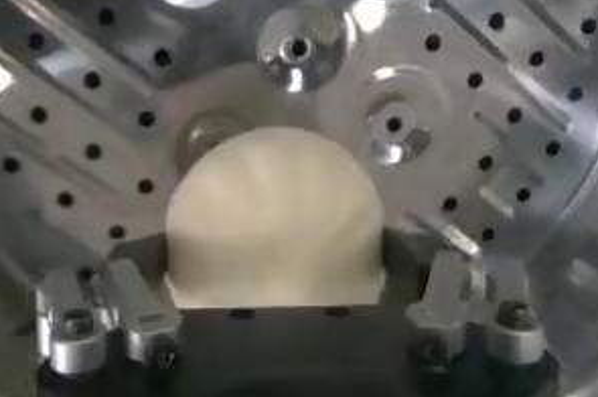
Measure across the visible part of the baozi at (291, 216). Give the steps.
Actual size ≈ 7.4 cm
Opposite edges: (167, 216), (384, 216)
Size in the image = 384 - 167 = 217 px
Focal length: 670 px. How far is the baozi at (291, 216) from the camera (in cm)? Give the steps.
Distance from the camera = focal length × actual size / size in the image = 670 × 7.4 / 217 = 22.8 cm
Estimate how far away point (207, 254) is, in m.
0.23
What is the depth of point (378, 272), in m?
0.23
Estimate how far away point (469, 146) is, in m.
0.27
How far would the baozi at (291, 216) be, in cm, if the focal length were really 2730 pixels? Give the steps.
Distance from the camera = focal length × actual size / size in the image = 2730 × 7.4 / 217 = 93.1 cm
